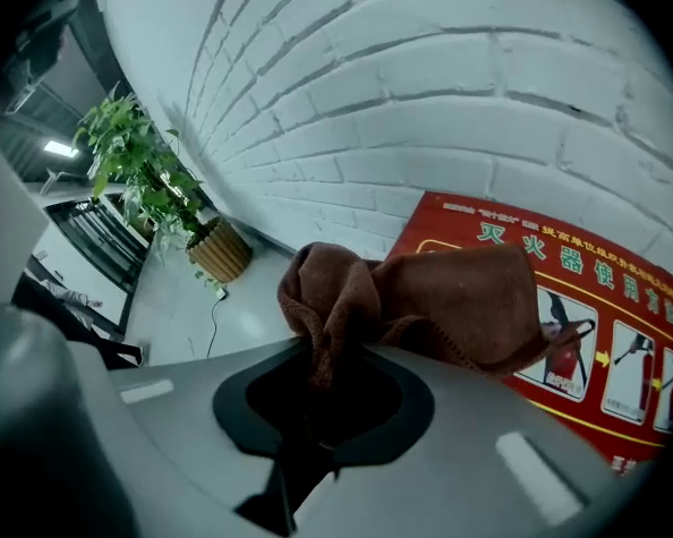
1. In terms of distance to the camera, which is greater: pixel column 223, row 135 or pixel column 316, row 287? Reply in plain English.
Pixel column 223, row 135 is the farther one.
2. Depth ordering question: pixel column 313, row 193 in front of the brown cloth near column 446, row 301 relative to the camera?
no
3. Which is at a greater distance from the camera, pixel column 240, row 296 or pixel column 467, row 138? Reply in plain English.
That would be pixel column 240, row 296.
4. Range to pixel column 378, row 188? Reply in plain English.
261 mm, roughly.
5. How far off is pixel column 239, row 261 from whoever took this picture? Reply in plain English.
Pixel column 239, row 261 sits about 1127 mm away.
